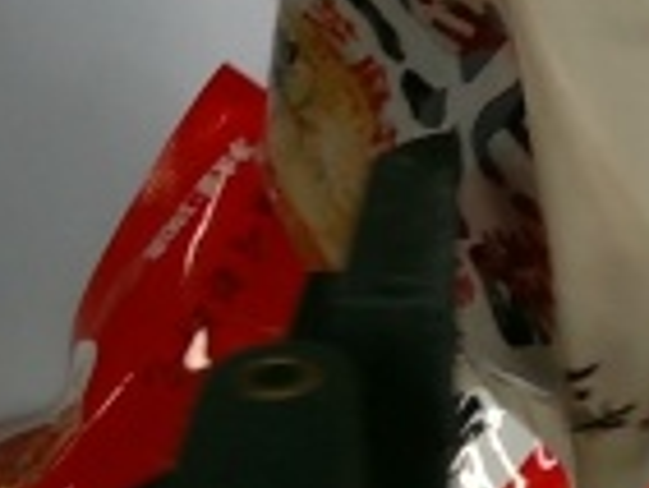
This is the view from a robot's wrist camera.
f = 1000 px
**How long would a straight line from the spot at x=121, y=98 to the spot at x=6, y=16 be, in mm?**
39 mm

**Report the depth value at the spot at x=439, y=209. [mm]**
85 mm

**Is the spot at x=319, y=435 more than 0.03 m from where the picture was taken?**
yes

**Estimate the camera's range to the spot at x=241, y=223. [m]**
0.247 m

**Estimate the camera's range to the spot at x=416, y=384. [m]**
0.073 m

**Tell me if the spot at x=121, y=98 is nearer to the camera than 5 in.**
no

